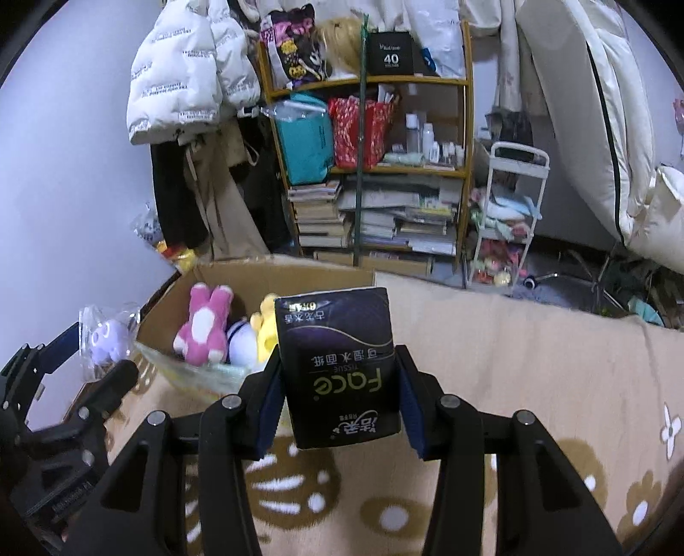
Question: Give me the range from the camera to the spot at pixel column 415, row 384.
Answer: 8.8 cm.

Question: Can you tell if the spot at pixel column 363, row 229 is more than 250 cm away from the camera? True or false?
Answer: False.

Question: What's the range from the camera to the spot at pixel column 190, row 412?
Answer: 26.2 cm.

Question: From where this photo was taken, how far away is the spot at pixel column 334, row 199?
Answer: 94.8 cm.

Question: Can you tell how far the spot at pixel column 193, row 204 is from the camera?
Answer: 86.9 cm.

